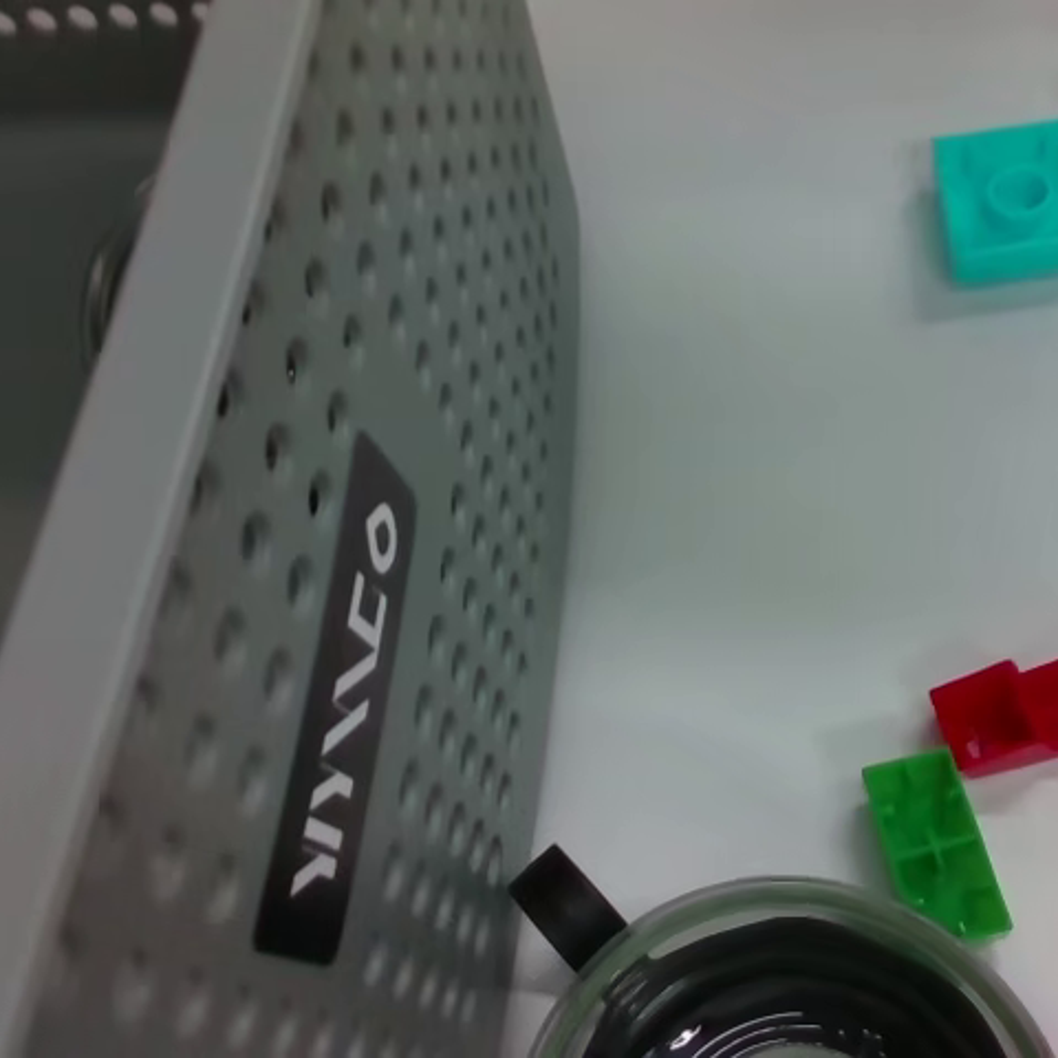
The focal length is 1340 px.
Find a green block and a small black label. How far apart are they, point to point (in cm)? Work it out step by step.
Green block: at (926, 827), depth ≈ 22.8 cm
Small black label: at (300, 920), depth ≈ 14.2 cm
Offset in the image plane ≈ 8.4 cm
Depth offset = 22.8 − 14.2 = 8.6 cm
Distance = √(offset in the image plane² + depth offset²) = √(8.4² + 8.6²) = 12.0 cm
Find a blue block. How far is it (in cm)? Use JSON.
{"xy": [1026, 214], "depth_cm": 27.7}
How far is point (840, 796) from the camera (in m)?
0.242
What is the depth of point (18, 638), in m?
0.098
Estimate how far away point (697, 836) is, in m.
0.243
